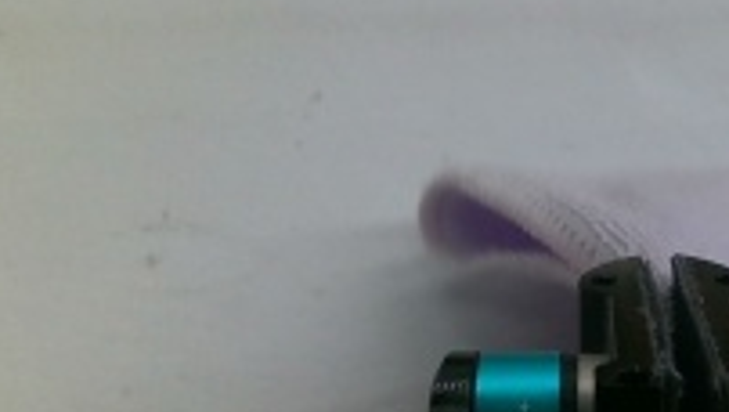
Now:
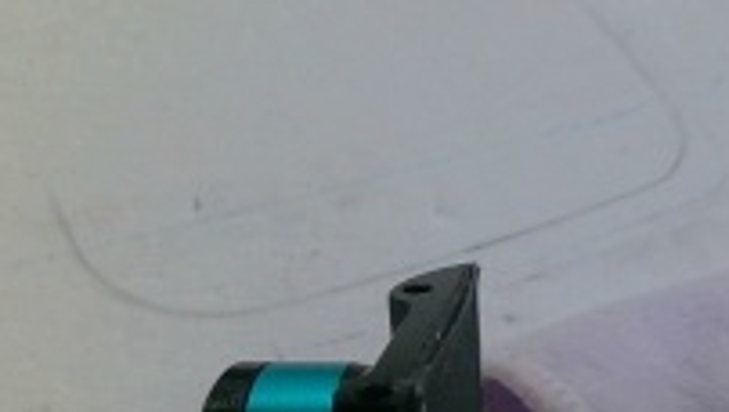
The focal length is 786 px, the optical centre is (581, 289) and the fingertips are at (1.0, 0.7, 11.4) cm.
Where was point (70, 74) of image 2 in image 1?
[250, 342]
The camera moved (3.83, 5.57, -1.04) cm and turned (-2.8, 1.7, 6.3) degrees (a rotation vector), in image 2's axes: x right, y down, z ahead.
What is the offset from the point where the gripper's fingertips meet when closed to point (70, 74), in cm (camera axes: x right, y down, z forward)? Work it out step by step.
In image 1: (250, 342)
Lens distortion: small
Without the rotation = (250, 342) rotated by (2.8, -1.7, -6.3) degrees = (229, 342)
Shift in y = 342 - 74 = 268 px
Pixels from centre = 342 - 289 = 53 px
Depth = (focal length * move down - pixels from centre * move ahead) / shift = (786 * 5.57 - 53 * (-1.04)) / 268 = (4378.02 - (-55.12)) / 268 = 4433.14 / 268 = 16.5 cm
Right of the camera = (x - centre x) * depth / focal length = (70 - 581) * 16.5 / 786 = -10.7 cm
Down from the camera = (y - centre y) * depth / focal length = (74 - 289) * 16.5 / 786 = -4.5 cm
From the fingertips = (right, down, depth) - fingertips = (-10.7, -4.5, 16.5) - (1.0, 0.7, 11.4) = (-11.7, -5.2, 5.1) cm
If I closed now, would that point be between the fingertips? no
